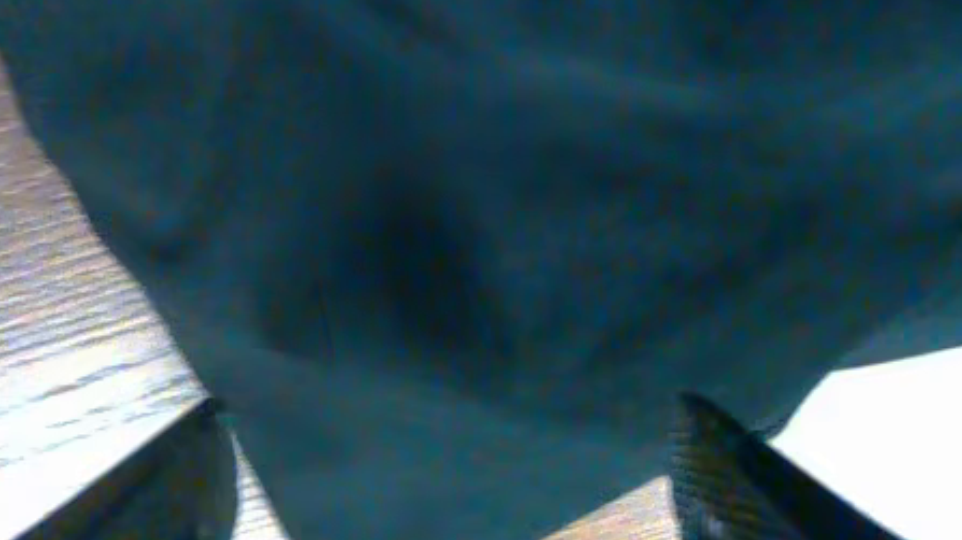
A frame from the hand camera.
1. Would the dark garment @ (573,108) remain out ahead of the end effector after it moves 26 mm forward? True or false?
true
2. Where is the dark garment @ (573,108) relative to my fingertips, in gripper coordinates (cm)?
Shift 2 cm to the right, 3 cm up and 5 cm forward.
